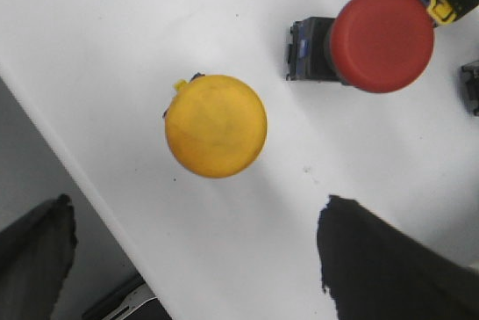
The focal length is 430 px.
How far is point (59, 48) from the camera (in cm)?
22.5
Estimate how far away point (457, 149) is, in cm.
24.2
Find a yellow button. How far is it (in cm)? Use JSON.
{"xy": [217, 116], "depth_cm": 15.8}
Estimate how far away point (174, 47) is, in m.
0.229
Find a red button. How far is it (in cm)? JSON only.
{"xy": [382, 32], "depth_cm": 15.8}
